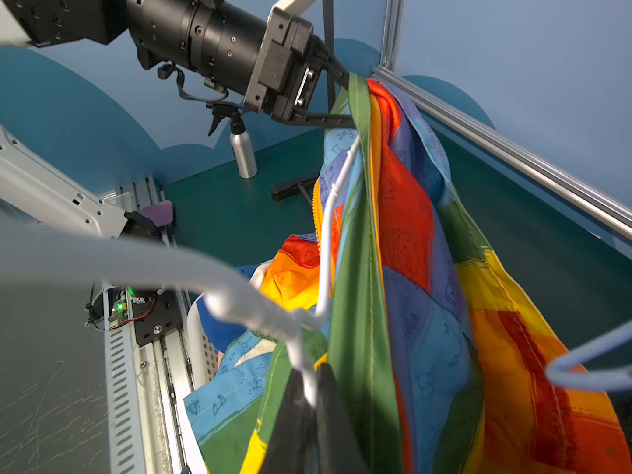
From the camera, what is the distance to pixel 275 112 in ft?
0.78

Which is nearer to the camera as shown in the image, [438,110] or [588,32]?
[588,32]

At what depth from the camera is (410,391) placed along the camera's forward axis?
0.13 metres

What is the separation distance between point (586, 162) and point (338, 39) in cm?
61.9

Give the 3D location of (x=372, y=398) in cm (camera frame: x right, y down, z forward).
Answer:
(1.8, 4.7, 9.7)

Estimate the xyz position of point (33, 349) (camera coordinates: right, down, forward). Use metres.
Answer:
(-0.476, 0.175, 0.484)

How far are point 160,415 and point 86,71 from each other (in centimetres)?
59.8

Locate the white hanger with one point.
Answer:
(327, 225)

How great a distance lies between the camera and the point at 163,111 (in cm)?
64.8

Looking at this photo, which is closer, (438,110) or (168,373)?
(168,373)

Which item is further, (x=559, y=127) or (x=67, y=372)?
(x=559, y=127)

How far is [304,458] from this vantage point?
0.227 feet

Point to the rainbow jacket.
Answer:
(406,242)

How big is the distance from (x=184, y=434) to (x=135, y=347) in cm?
16.2

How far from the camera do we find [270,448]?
0.07 metres

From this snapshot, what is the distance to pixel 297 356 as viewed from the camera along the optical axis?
83 mm

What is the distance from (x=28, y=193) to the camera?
1.089 ft

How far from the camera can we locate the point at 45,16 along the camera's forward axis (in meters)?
0.21

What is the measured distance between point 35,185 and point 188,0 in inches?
11.41
